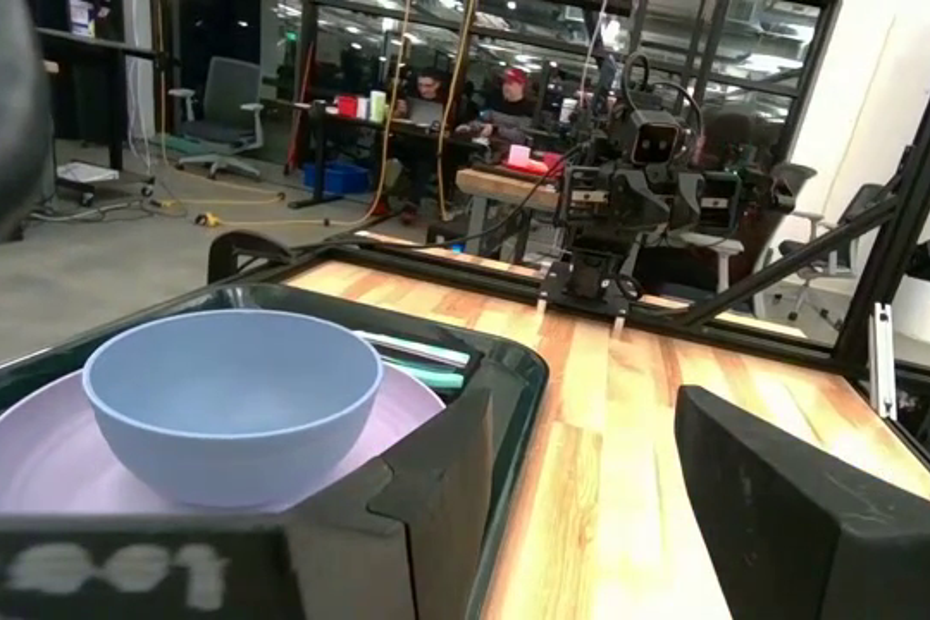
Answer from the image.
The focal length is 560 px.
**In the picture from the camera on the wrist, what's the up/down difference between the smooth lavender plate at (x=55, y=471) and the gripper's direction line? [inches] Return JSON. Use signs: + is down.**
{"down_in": 5.0}

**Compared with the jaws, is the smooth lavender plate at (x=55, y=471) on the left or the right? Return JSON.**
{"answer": "left"}

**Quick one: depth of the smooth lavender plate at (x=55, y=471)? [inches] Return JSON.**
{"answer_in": 11.9}

